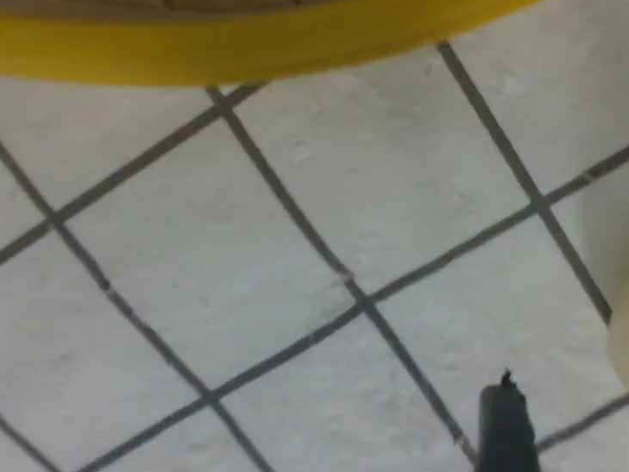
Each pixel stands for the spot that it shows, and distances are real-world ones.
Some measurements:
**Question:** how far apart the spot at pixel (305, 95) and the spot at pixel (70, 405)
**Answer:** 0.091 m

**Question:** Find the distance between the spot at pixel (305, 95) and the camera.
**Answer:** 0.163 m

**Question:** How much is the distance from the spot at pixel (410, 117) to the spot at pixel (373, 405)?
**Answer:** 0.068 m

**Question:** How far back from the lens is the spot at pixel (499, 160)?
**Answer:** 0.163 m

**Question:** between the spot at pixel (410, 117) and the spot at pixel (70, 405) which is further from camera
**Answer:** the spot at pixel (70, 405)

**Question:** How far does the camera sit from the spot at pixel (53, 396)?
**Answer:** 0.187 m

